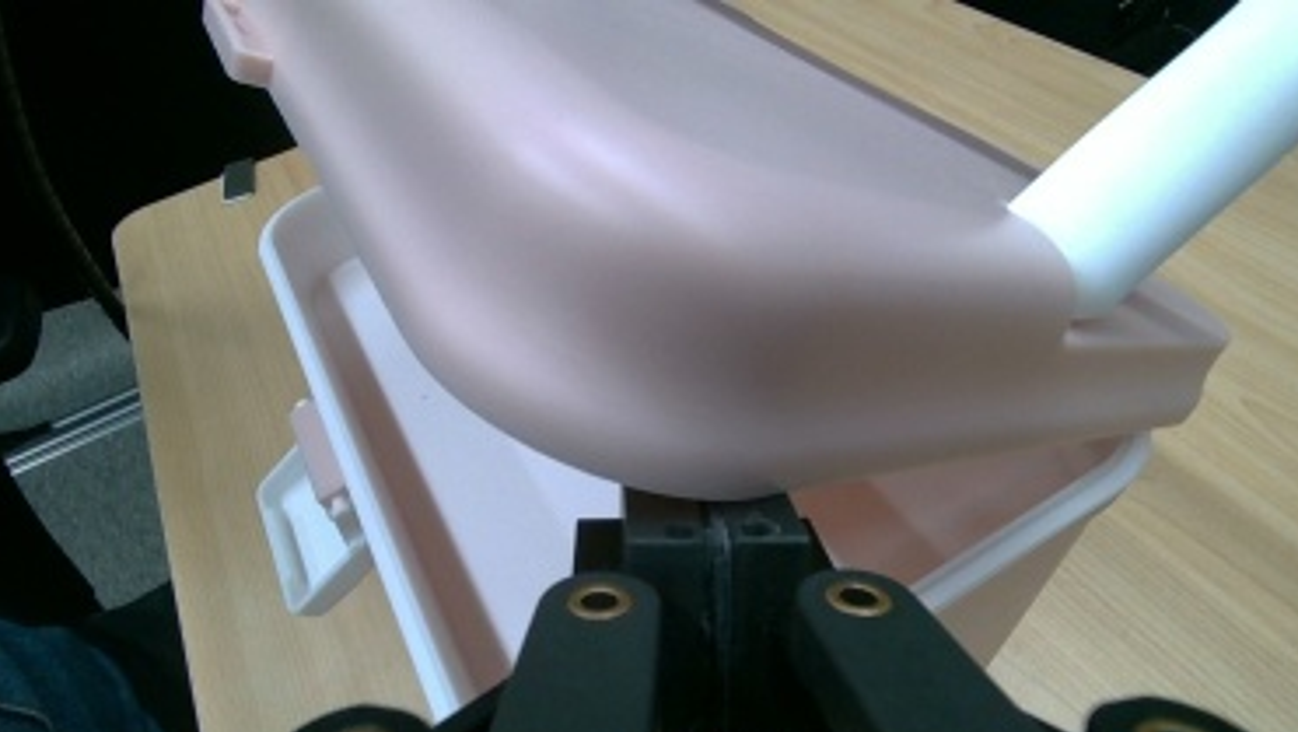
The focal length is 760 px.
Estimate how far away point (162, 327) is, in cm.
42.5
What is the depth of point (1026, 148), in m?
0.432
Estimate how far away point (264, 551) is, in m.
0.318
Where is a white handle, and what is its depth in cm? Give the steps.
Position in the image: (1247, 92)
Endpoints: (1151, 82), (1243, 187)
Apparent size = √((1243 - 1151)² + (187 - 82)²) = 140 px
Actual size ≈ 1.7 cm
Depth = focal length · actual size / apparent size = 760 · 1.7 / 140 = 9.2 cm
